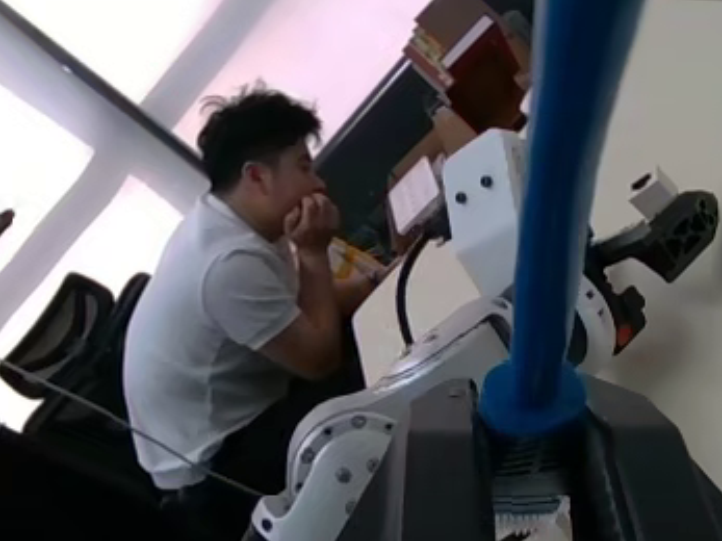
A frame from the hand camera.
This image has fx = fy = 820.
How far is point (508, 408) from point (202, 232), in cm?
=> 107.0 cm
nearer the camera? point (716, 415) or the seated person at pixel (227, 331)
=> Point (716, 415)
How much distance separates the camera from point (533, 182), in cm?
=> 6.5 cm
